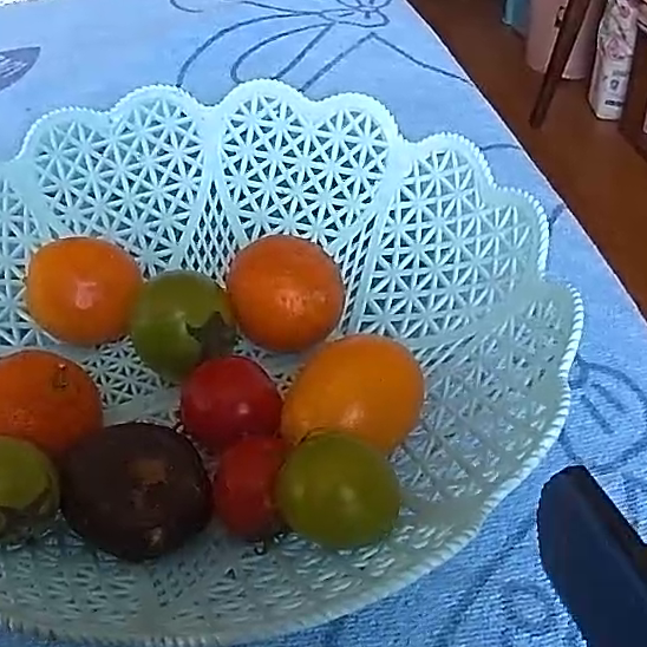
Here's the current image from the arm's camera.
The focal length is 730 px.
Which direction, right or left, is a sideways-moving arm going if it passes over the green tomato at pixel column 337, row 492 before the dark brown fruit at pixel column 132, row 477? Left
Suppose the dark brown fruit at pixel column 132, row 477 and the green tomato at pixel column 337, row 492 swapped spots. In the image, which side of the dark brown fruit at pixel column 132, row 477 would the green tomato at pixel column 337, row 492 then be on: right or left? Left
